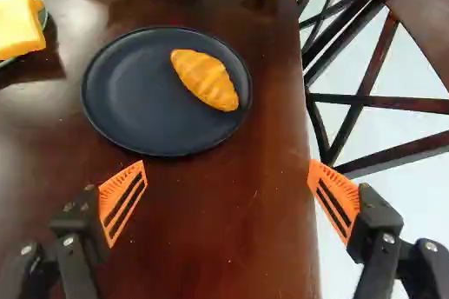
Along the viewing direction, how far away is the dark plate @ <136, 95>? approximately 31.8 cm
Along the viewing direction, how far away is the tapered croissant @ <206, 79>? approximately 30.6 cm
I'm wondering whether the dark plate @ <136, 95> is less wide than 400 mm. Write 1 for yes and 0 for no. 1
